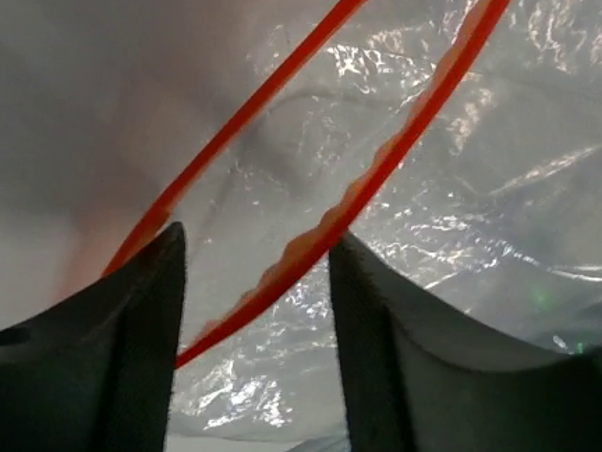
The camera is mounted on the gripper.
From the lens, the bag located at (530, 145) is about 219 mm away.
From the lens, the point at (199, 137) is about 156 mm away.
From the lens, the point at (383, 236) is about 228 mm away.
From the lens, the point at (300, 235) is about 208 mm away.
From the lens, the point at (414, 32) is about 158 mm away.
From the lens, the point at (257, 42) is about 142 mm away.
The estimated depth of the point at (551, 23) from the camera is 174 mm.
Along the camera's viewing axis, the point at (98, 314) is 86 mm out.
